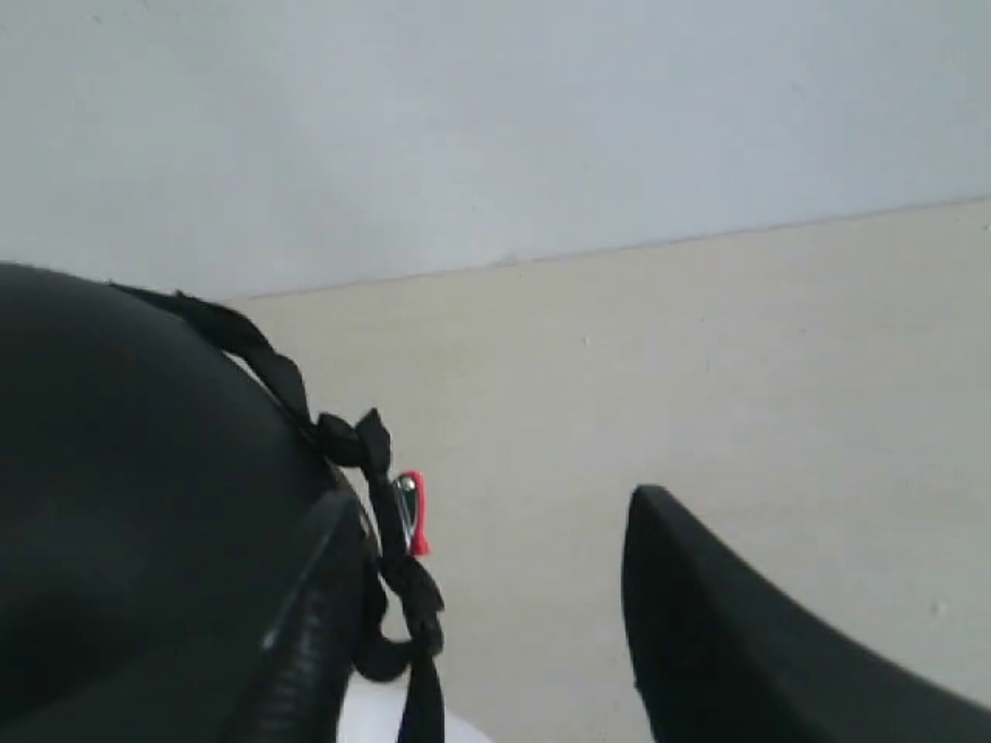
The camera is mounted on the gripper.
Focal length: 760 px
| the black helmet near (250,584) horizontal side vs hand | left |
